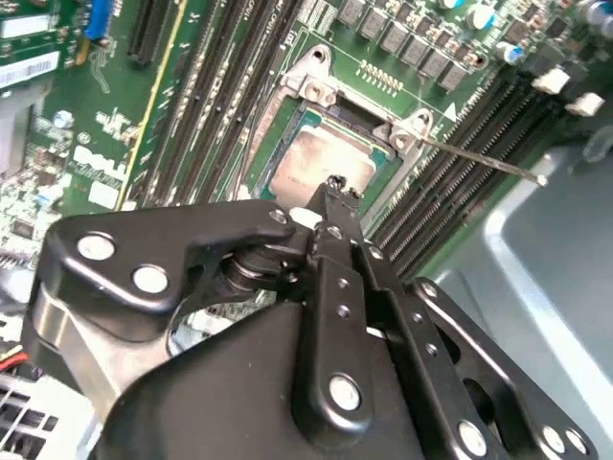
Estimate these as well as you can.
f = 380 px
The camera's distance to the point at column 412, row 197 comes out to 7.7 inches.
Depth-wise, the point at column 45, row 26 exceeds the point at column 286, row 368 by 2.1 inches.
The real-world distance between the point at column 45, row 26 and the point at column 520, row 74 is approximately 6.8 inches.
